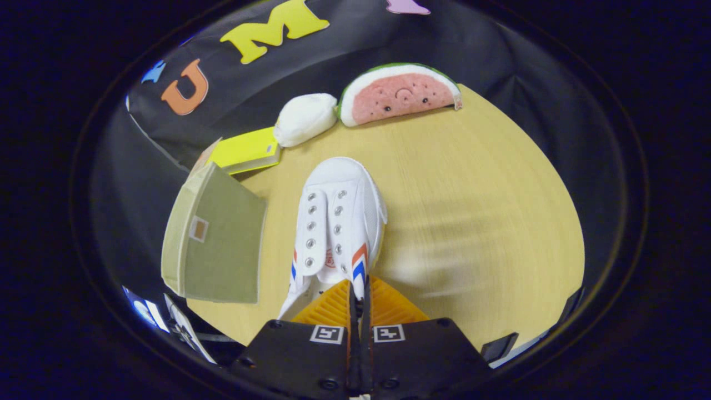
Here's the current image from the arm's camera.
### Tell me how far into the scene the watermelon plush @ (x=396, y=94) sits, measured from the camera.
29 centimetres

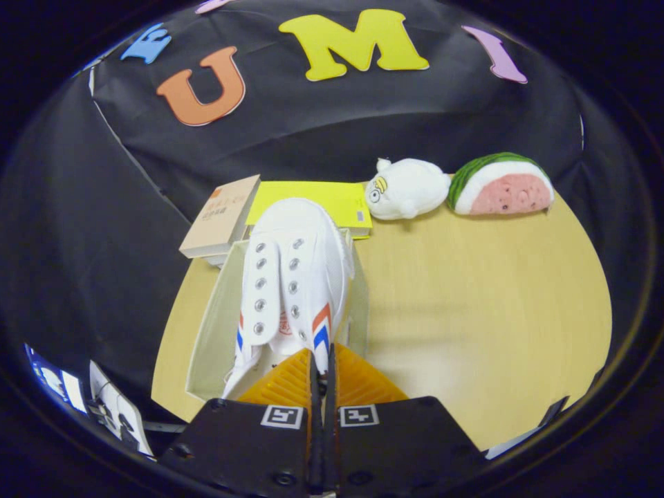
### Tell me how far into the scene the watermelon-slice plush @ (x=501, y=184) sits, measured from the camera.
34 centimetres

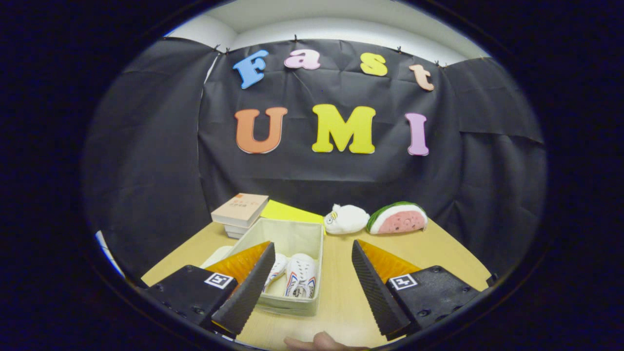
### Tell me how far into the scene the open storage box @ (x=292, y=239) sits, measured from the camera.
42 centimetres

